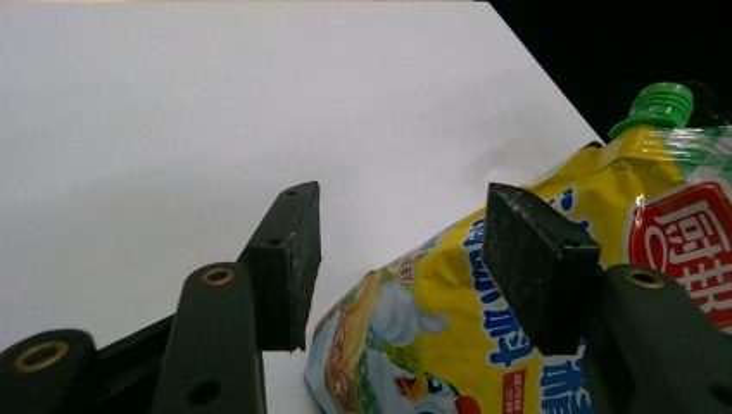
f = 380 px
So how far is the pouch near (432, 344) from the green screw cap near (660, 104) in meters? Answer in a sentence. The Euclidean distance from the pouch near (432, 344) to the green screw cap near (660, 104) measures 0.117 m.
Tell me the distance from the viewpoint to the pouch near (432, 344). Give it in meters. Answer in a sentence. The distance from the camera to the pouch near (432, 344) is 0.149 m.
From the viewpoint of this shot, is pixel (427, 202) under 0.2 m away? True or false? false
